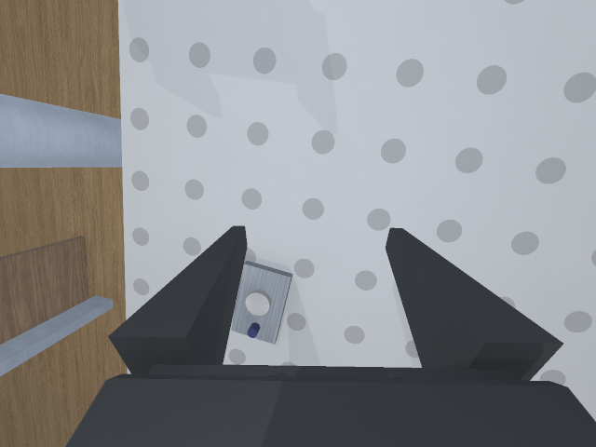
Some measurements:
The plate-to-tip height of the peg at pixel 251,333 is 1.1 centimeters.
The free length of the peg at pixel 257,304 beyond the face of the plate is 0.7 centimeters.
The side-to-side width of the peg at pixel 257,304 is 2.4 centimeters.
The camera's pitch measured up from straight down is 16°.
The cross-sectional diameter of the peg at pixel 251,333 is 1.0 centimeters.
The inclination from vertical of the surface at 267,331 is 90°.
